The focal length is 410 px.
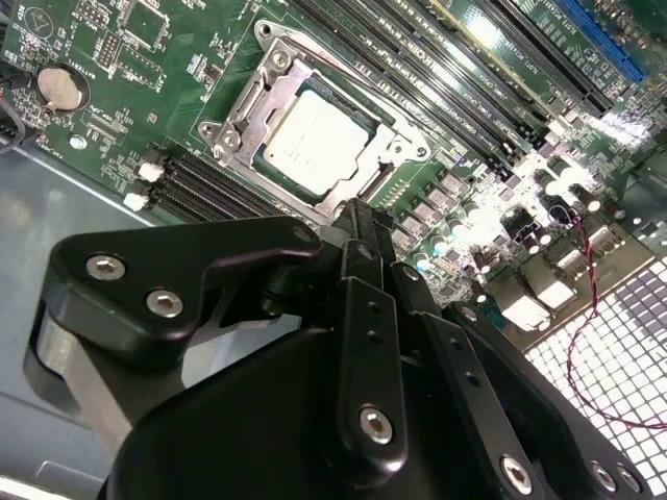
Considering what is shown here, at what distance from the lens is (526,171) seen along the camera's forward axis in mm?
197

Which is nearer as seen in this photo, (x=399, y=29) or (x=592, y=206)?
(x=399, y=29)

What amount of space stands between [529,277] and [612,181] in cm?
6.6

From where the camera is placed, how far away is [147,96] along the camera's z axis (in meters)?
0.200

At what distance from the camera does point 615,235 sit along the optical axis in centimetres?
22.0

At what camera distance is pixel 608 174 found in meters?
0.215

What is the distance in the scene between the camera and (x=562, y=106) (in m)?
0.196

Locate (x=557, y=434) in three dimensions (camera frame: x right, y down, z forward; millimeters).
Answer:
(47, 39, 85)

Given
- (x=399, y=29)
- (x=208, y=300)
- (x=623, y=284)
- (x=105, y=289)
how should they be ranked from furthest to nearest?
(x=623, y=284)
(x=399, y=29)
(x=208, y=300)
(x=105, y=289)

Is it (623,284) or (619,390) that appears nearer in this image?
(619,390)

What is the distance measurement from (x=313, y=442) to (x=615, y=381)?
0.598ft

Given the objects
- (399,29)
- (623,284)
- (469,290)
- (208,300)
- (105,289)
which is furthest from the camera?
(469,290)

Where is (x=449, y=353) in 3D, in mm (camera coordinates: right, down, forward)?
(25, 23, 89)

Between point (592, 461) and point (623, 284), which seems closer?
point (592, 461)

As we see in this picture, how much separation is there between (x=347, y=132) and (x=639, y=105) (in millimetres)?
141

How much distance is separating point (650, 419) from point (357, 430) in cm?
17.3

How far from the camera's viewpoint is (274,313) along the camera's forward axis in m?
0.109

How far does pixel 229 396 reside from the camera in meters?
0.065

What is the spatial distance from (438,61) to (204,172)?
129 mm

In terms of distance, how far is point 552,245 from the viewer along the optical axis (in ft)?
0.782

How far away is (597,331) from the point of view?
0.674ft

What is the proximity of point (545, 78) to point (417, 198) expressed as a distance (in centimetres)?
8.2

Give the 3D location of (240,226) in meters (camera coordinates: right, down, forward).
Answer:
(-0.023, -0.005, 0.102)
